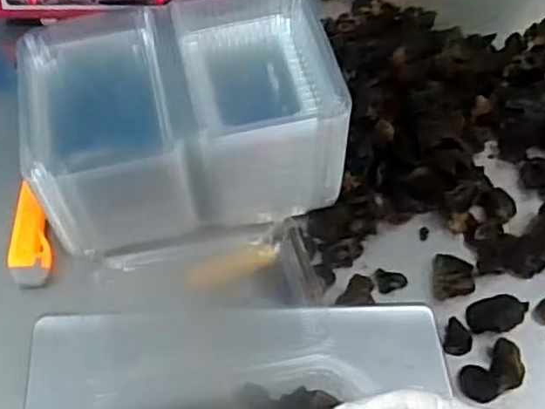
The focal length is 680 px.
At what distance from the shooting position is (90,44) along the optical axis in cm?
61.6

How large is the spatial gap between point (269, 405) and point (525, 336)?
27.9 centimetres

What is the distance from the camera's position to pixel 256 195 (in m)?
0.605

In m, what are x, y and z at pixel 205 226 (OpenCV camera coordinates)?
(-0.063, 0.020, 0.626)

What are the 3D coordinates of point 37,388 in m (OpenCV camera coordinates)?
(-0.166, 0.130, 0.466)

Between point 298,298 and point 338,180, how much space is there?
0.116m

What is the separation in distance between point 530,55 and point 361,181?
0.282m

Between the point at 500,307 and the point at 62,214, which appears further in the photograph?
the point at 500,307

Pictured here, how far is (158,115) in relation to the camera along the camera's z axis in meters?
0.560

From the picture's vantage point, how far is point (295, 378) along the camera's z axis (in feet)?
1.519

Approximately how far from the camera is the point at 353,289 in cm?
60.6

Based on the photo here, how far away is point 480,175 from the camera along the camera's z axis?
0.704 meters

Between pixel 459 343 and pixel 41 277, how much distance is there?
1.243 feet

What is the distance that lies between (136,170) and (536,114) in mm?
459

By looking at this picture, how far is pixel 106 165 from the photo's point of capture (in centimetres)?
54.0

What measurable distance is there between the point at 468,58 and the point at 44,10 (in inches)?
19.41

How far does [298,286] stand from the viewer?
63.7 centimetres

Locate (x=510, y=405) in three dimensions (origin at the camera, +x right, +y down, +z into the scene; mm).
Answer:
(192, 164, 591)

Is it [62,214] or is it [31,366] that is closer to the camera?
[31,366]

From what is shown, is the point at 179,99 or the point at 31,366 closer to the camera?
the point at 31,366

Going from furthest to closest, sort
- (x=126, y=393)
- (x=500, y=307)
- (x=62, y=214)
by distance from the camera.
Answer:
(x=500, y=307)
(x=62, y=214)
(x=126, y=393)

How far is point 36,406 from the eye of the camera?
18.06 inches

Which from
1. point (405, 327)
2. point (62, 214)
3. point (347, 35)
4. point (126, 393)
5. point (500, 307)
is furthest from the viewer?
point (347, 35)
